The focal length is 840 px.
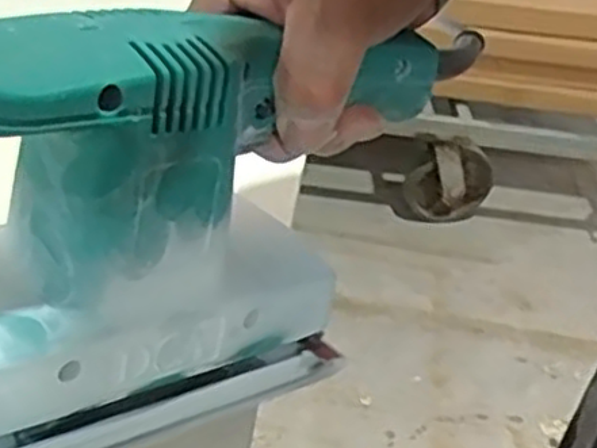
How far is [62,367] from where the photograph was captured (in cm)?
27.3

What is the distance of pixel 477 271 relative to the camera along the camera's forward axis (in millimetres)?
1869

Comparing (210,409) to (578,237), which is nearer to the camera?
(210,409)

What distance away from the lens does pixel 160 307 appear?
0.30 metres

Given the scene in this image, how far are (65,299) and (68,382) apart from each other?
0.093ft

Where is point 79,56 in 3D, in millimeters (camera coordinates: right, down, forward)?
(-66, -50, 250)

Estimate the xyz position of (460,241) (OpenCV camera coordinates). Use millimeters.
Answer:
(363, 42, 1959)

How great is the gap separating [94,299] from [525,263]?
176.4cm

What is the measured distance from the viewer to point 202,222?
29.4cm

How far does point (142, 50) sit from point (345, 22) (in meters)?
0.07

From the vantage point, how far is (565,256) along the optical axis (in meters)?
2.00

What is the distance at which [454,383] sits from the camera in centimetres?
159.8

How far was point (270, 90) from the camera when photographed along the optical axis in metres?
0.31

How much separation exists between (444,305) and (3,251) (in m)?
1.52

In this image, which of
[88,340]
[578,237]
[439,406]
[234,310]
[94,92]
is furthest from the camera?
[578,237]

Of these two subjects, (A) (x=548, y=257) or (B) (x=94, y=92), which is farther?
(A) (x=548, y=257)

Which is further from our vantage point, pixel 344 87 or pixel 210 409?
pixel 210 409

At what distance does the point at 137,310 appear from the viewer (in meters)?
0.29

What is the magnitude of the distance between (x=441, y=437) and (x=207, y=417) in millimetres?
1237

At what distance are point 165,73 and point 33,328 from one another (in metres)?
0.09

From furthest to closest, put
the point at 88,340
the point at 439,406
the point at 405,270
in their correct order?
the point at 405,270
the point at 439,406
the point at 88,340

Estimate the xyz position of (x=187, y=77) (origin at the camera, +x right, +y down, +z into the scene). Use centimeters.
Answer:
(-3.5, -4.5, 26.3)

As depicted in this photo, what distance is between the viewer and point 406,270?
1811 millimetres
